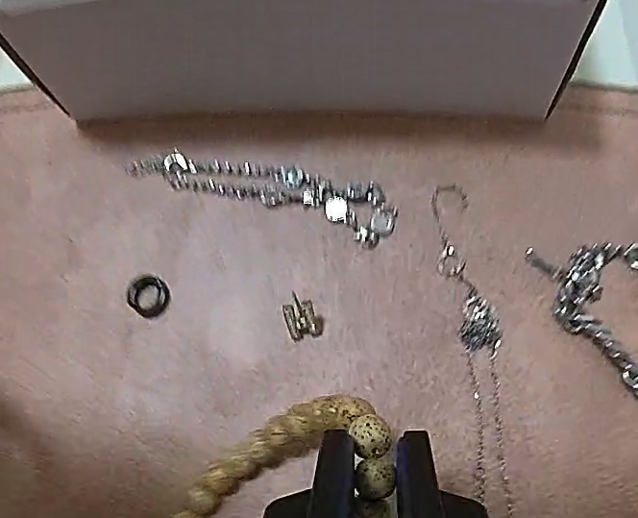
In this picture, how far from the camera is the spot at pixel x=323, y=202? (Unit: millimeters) 194 millimeters
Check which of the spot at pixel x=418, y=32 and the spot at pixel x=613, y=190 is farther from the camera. the spot at pixel x=613, y=190
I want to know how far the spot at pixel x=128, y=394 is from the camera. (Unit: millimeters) 182 millimeters
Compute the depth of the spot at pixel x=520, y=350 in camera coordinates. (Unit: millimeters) 174 millimeters
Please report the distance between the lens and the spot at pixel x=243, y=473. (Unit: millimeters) 169 millimeters
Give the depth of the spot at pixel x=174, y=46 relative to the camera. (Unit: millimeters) 170 millimeters
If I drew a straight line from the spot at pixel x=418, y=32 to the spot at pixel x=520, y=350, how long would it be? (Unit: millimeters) 100 millimeters
